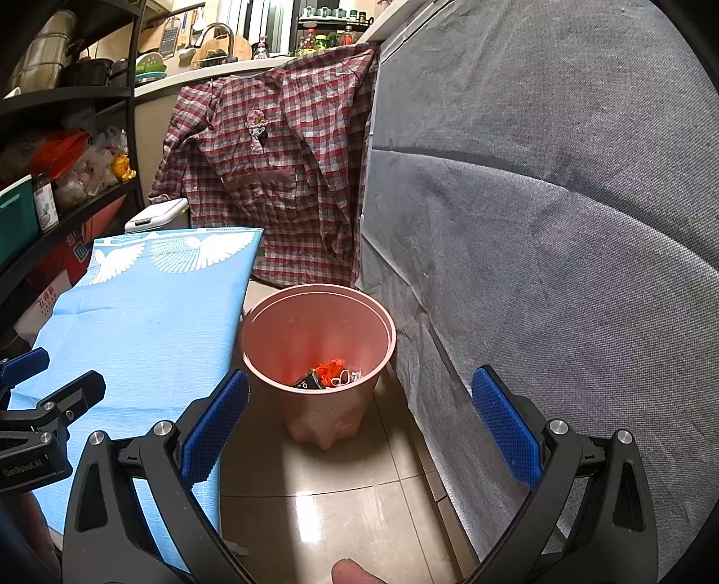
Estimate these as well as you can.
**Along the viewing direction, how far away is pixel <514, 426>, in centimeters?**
I'd say 7.2 centimeters.

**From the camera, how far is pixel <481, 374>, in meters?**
Depth: 0.104 meters.

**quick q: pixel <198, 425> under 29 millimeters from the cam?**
no

